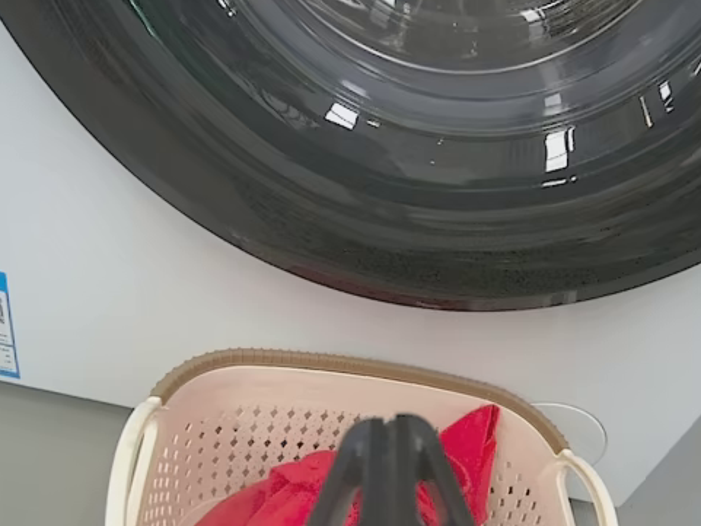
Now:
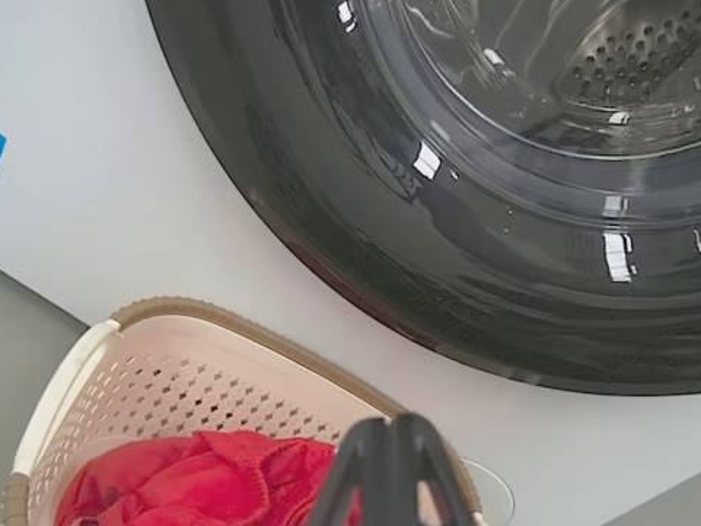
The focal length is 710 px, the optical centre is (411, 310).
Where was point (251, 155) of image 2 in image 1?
[210, 195]
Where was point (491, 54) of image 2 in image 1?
[394, 3]
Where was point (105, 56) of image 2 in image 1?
[49, 159]
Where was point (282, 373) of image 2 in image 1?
[335, 387]
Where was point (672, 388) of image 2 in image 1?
out of view
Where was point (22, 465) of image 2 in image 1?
out of view
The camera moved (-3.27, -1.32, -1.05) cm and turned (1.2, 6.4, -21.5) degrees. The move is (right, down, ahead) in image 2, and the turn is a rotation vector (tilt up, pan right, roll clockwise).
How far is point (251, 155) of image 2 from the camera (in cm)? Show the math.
In image 1: (210, 195)
Lens distortion: small
Without the rotation = (210, 195) rotated by (-1.2, -6.4, 21.5) degrees = (180, 124)
Disparity in x = 180 - 251 = -71 px
Pixels from centre = 180 - 411 = -231 px
Depth = (focal length × move right - pixels from centre × move ahead) / disparity = (710 × (-3.27) - (-231) × (-1.05)) / (-71) = (-2321.7 - 242.55) / (-71) = -2564.25 / (-71) = 36.1 cm
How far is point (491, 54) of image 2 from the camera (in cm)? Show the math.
In image 1: (394, 3)
Lens distortion: small
Without the rotation = (394, 3) rotated by (-1.2, -6.4, 21.5) degrees = (427, 21)
Disparity in x = 427 - 491 = -64 px
Pixels from centre = 427 - 411 = 16 px
Depth = (focal length × move right - pixels from centre × move ahead) / disparity = (710 × (-3.27) - 16 × (-1.05)) / (-64) = (-2321.7 - (-16.8)) / (-64) = -2304.9 / (-64) = 36.0 cm
